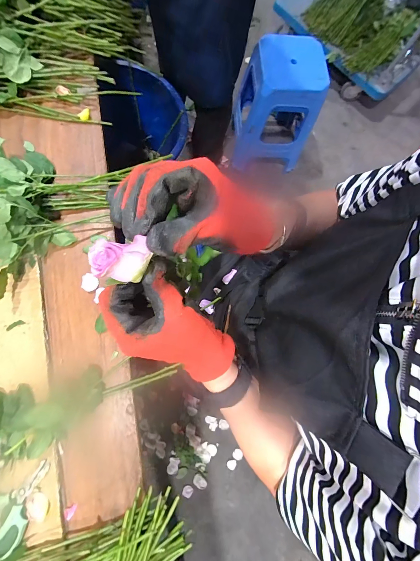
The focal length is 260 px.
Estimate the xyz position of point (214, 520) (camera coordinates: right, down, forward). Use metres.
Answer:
(0.019, 1.013, 1.109)

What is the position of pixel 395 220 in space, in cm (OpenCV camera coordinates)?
(17.5, -5.6, 24.7)

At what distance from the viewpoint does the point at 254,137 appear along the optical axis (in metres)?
1.33

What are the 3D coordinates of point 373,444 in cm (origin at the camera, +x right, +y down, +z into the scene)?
(11.7, 11.7, 18.7)

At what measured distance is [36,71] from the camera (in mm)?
622

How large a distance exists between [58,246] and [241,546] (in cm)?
139.2

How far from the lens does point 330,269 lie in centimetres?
27.6

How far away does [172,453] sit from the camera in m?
1.14

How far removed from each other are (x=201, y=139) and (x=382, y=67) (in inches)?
70.79

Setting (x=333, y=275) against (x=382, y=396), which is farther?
(x=333, y=275)

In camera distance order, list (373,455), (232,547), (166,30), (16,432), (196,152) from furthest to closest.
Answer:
(196,152) > (232,547) > (166,30) > (16,432) > (373,455)

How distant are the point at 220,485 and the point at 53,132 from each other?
1.41 m

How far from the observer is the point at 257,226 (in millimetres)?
251

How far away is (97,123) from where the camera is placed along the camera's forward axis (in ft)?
2.11

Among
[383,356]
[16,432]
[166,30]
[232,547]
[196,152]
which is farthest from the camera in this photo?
[196,152]

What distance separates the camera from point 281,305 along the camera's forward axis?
320 millimetres

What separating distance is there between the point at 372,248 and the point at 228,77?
3.807ft

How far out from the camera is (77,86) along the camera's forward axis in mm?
650

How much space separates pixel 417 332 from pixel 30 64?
911mm

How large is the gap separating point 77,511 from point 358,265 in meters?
0.61

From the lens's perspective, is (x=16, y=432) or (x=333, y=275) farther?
(x=16, y=432)

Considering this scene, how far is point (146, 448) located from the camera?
1.13 meters

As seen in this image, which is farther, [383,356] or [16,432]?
[16,432]
